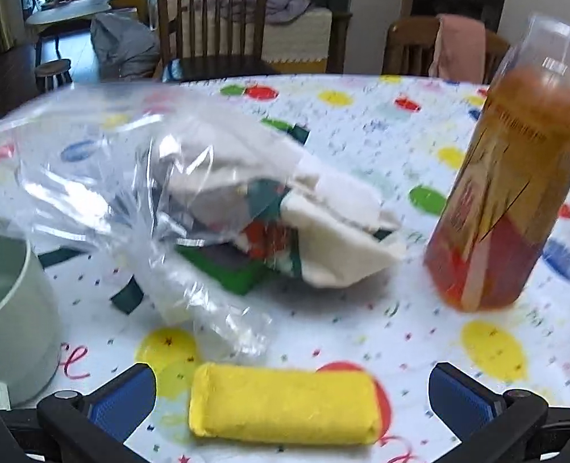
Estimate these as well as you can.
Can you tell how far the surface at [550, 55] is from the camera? 0.173 m
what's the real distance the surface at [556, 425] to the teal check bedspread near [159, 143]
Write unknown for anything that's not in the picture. unknown
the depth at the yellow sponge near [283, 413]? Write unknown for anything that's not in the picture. 0.184 m
